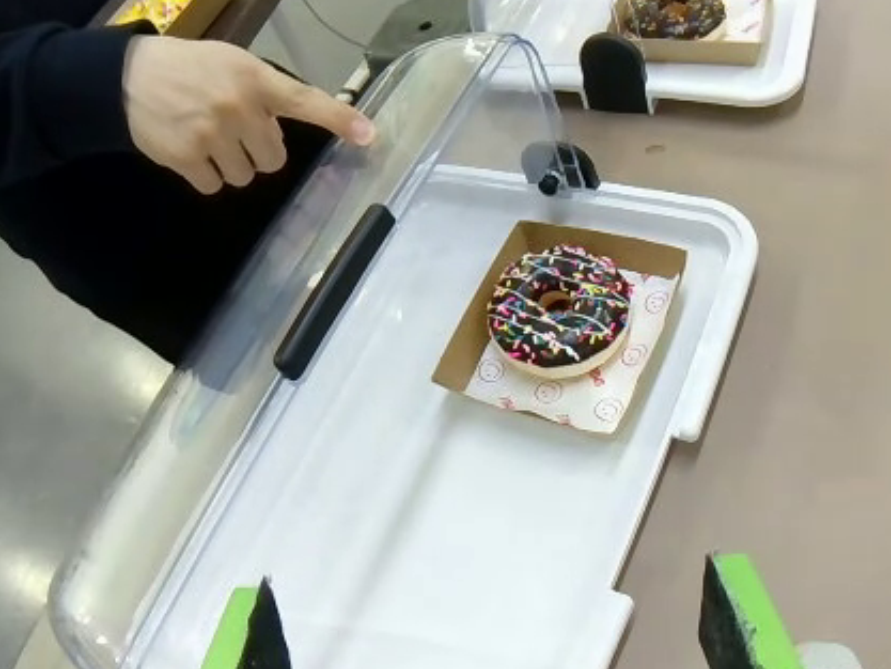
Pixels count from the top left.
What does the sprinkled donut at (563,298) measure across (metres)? 0.092 m
